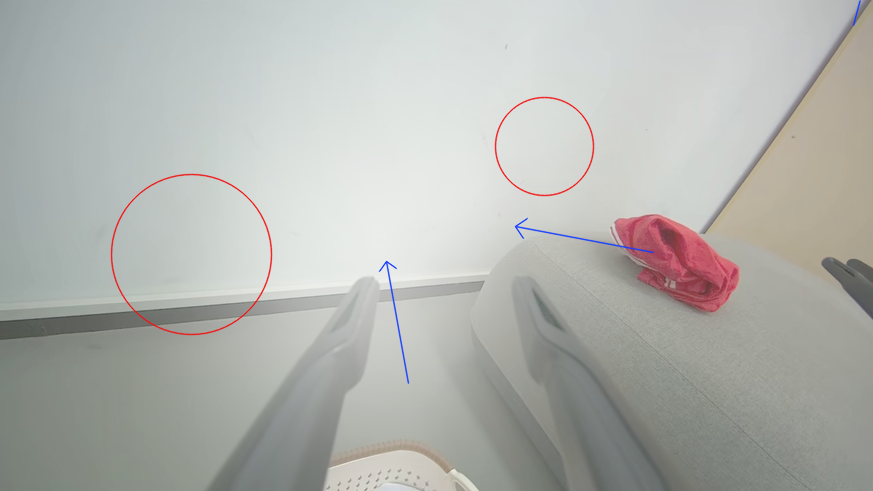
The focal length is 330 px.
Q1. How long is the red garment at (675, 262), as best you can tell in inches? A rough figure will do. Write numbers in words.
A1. seven inches

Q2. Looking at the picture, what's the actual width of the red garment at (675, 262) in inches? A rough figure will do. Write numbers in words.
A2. four inches

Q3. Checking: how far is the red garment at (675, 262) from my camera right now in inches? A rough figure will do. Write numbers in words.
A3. eighteen inches

